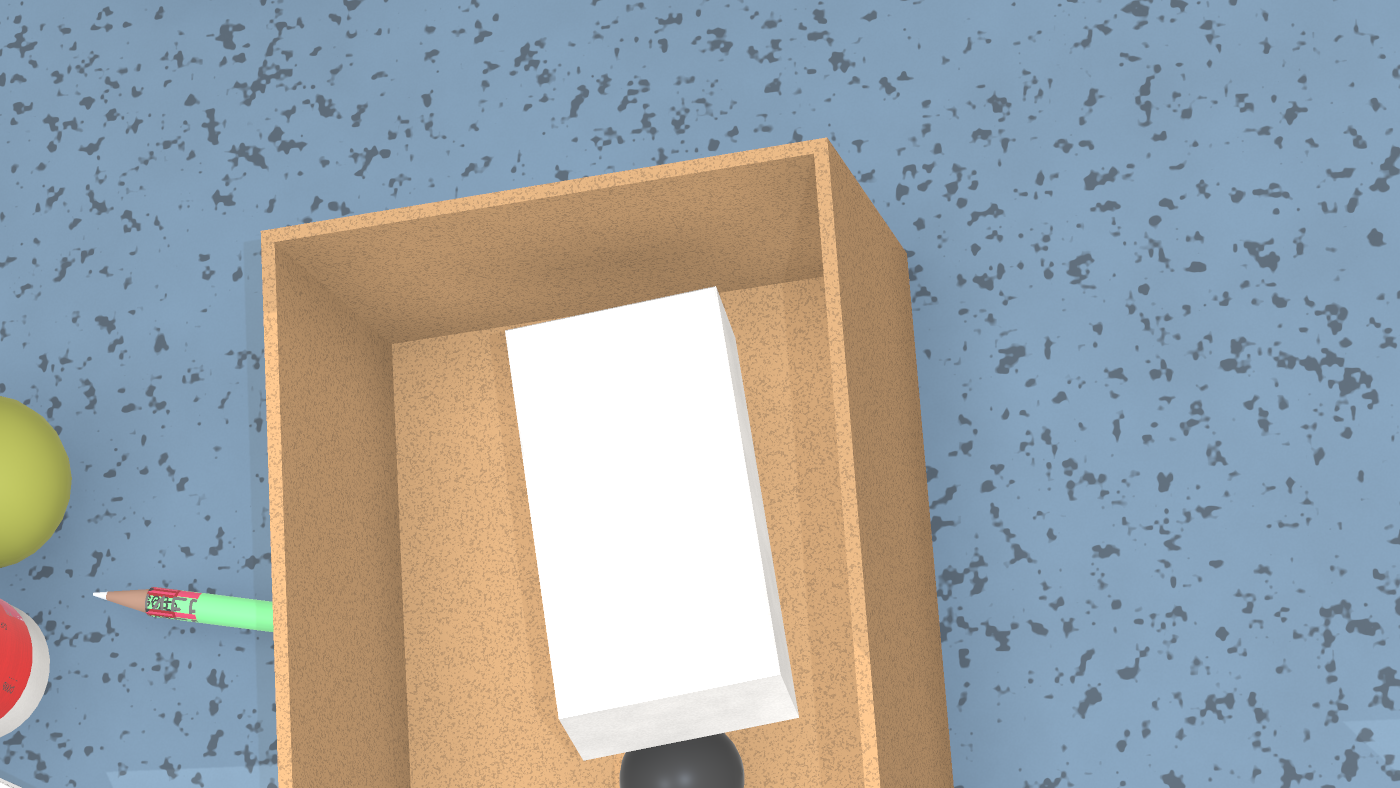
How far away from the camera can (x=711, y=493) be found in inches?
51.00

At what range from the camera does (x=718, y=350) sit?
1317mm

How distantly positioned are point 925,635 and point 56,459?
0.333 meters

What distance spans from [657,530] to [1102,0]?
0.265 m

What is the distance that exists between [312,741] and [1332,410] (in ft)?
1.198

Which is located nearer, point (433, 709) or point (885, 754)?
point (885, 754)

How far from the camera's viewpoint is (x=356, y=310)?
138.7cm

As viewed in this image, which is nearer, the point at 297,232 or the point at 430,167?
the point at 297,232

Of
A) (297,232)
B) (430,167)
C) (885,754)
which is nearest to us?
(885,754)

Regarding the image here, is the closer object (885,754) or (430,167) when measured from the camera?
(885,754)

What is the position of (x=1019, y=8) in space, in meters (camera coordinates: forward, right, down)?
(1.398, 0.116, -0.140)

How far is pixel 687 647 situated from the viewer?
50.14 inches

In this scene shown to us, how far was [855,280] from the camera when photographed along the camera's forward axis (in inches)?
50.53

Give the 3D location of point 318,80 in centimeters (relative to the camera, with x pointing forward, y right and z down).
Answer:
(146.8, -14.5, -11.9)

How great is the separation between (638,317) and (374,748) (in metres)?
0.176

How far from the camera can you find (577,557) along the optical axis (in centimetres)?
129.4

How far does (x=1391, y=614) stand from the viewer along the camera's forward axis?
1298mm

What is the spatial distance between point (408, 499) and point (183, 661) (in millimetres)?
103

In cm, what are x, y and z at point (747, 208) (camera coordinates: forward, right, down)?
(131.6, 1.6, -6.3)

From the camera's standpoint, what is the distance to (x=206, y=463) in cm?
143.4

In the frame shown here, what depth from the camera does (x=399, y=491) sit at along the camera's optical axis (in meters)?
1.406

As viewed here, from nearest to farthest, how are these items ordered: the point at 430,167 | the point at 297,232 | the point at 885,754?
the point at 885,754 → the point at 297,232 → the point at 430,167

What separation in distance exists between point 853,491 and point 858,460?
1.5 cm
